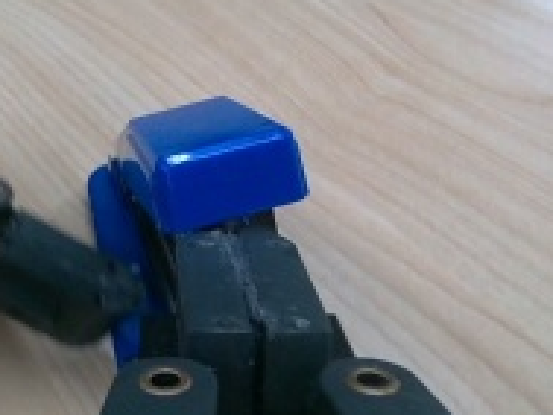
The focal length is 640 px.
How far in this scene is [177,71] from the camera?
0.913 ft

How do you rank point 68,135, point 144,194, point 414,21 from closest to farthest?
point 144,194
point 68,135
point 414,21

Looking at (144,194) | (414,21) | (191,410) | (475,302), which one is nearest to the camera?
(191,410)

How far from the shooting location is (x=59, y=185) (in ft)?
0.749

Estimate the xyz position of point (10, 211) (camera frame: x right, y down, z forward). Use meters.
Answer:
(-0.068, 0.001, 0.155)

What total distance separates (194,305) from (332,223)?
13.8 cm

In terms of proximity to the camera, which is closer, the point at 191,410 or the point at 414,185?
the point at 191,410

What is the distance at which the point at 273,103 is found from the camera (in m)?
0.262

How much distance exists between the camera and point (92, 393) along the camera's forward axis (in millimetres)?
171

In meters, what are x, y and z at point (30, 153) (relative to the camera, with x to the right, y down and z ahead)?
(-0.097, -0.022, 0.241)

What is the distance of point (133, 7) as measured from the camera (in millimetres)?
317

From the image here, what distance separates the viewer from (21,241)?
15.1cm

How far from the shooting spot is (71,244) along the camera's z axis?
15.9cm

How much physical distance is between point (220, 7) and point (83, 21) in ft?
0.222

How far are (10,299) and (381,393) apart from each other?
110mm

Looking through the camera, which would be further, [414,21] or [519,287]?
[414,21]

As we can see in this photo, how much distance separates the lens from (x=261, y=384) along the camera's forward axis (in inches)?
3.03

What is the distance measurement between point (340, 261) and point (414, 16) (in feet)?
0.492

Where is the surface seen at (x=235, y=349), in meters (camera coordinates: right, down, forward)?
(-0.005, 0.017, 0.077)

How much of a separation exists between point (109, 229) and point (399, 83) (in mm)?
138

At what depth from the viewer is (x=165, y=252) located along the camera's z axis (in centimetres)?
16.9

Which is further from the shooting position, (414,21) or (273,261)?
(414,21)

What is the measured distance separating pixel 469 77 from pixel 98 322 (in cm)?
18.7
